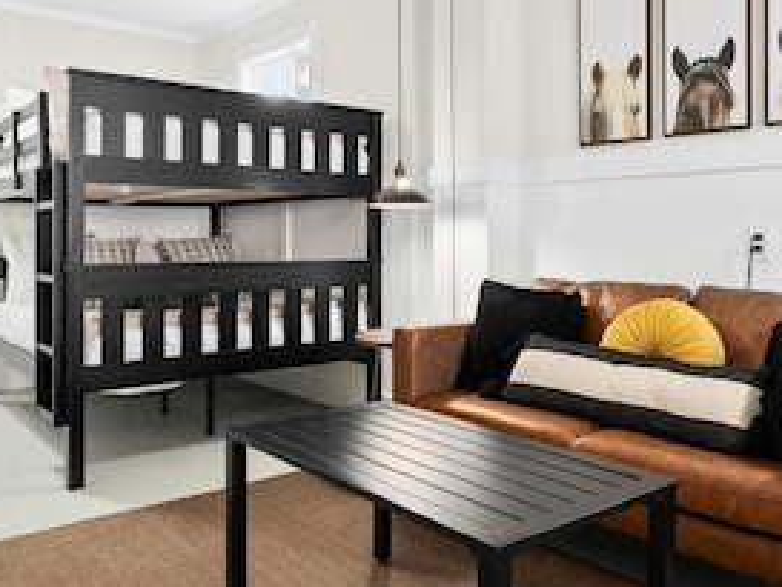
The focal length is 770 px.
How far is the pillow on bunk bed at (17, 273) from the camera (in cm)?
420.7
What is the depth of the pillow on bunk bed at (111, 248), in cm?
453.5
